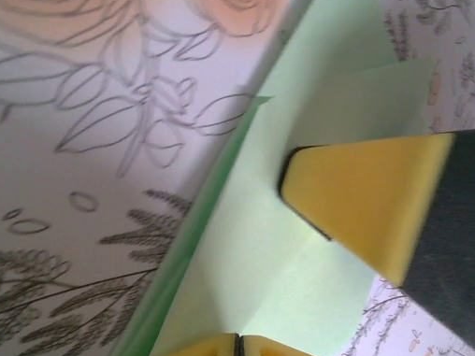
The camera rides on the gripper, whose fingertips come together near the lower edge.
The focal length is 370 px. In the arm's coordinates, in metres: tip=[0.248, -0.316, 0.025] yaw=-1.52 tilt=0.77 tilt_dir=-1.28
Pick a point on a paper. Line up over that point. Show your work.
Paper: pixel (248, 264)
Where the gripper would land: (213, 335)
Gap right in the image ≈ 0.013 m
Gap up in the image ≈ 0.017 m
Image right, in the arm's axes = (cos(yaw), sin(yaw)) = (cos(-1.52), sin(-1.52)) = (0.051, -0.999)
Image up, in the arm's axes = (-sin(yaw), cos(yaw)) = (0.999, 0.051)
Move = gap right · image right + gap up · image up = 0.013 · (0.051, -0.999) + 0.017 · (0.999, 0.051) = (0.018, -0.012) m
Target = tip + move = (0.248, -0.316) + (0.018, -0.012) = (0.266, -0.328) m
Distance to move = √(0.018² + (-0.012)²) = 0.022 m
Lined up already (within 0.02 m)? 0.022 ≥ 0.02, so no
